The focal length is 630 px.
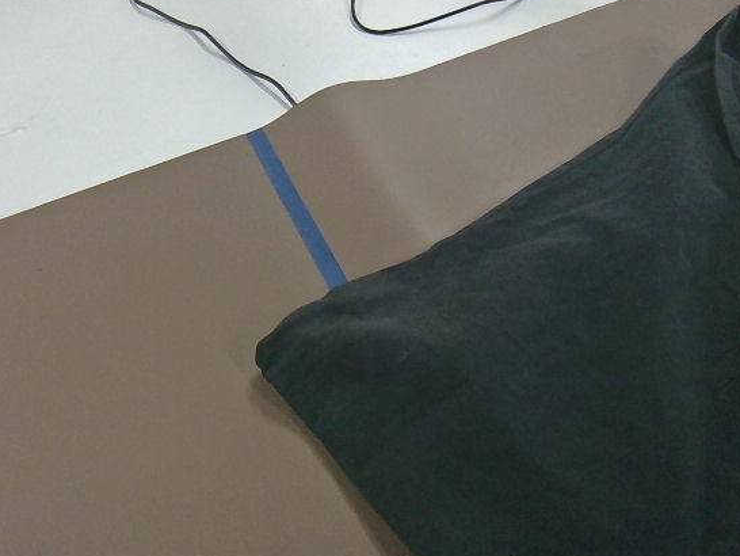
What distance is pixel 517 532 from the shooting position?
0.229 metres

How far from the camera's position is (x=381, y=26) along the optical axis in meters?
0.575

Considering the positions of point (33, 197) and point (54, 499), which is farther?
point (33, 197)

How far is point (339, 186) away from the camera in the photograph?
33.4 cm

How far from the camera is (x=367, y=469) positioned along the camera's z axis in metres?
0.241

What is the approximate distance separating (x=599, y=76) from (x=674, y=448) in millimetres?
228

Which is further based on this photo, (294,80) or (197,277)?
(294,80)

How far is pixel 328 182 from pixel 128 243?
10.7 centimetres

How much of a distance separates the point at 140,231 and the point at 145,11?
36.3cm

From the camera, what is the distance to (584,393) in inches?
10.25

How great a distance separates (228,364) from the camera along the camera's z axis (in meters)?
0.280

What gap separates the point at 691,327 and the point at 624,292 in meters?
0.034

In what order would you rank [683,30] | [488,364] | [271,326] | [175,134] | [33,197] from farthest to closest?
[175,134], [33,197], [683,30], [271,326], [488,364]

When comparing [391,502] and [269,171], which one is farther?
[269,171]

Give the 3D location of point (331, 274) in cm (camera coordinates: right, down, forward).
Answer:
(-1.9, -0.2, 30.5)

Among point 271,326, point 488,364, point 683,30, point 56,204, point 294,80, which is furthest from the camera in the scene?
point 294,80

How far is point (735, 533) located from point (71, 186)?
460 millimetres

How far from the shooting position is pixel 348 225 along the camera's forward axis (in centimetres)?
32.1

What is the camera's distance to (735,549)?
232mm

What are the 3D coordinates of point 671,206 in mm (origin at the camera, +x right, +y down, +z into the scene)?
(144, -34, 303)

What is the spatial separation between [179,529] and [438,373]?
118 mm

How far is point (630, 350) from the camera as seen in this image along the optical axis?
272mm

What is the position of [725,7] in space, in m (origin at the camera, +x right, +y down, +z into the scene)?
(0.232, -0.176, 0.412)
